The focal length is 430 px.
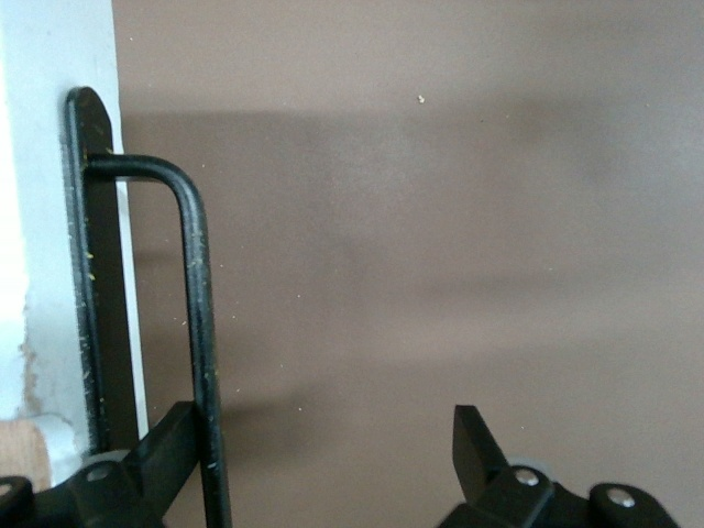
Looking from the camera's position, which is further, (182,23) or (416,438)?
(416,438)

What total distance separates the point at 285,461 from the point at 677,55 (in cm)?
43.7

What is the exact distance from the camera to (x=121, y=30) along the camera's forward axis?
271mm

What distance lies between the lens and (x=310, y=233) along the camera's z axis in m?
0.30

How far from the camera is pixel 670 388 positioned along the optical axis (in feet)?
1.16

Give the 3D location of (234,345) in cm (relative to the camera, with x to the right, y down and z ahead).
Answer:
(-8.3, 5.3, 29.2)

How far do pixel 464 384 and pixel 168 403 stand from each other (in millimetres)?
212

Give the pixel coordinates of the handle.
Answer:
(197, 330)

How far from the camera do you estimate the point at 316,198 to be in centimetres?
29.7

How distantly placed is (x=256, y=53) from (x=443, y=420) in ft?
0.97

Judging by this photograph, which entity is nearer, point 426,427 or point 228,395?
point 228,395

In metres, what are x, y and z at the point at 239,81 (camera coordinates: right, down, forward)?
(-0.078, -0.125, 0.285)

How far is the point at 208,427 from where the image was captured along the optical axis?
0.455 feet

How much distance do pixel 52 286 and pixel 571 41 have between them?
37.1 centimetres

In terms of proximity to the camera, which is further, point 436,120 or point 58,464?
point 436,120

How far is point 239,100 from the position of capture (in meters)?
0.28

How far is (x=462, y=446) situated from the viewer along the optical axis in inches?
5.41

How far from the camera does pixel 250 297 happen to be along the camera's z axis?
29.2 centimetres
